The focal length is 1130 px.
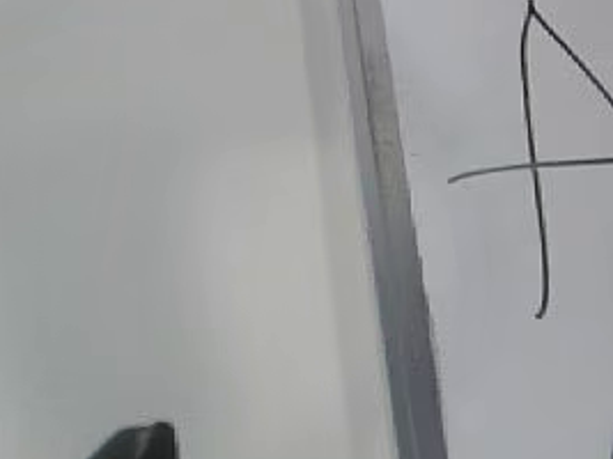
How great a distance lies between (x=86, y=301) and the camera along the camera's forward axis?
0.48m

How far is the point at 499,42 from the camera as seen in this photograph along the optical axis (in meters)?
0.50

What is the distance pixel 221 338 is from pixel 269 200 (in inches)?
2.49

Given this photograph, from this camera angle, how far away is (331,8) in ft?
1.70

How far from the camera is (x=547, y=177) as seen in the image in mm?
478

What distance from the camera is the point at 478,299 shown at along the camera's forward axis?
1.522 feet

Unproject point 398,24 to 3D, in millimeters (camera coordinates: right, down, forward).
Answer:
(42, -94, 511)

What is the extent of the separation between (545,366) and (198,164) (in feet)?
0.57

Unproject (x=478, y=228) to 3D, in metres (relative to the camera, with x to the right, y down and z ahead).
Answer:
(0.073, 0.000, 0.474)

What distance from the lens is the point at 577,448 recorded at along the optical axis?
1.443ft

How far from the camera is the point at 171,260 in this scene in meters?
0.48

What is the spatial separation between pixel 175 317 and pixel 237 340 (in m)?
0.03

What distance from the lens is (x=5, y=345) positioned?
1.572 ft

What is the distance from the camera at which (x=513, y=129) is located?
488 millimetres

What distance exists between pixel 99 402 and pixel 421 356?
0.433 feet

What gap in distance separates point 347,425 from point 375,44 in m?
0.17

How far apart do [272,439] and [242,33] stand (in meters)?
0.18

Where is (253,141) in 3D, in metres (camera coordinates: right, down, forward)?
(-0.023, -0.039, 0.499)
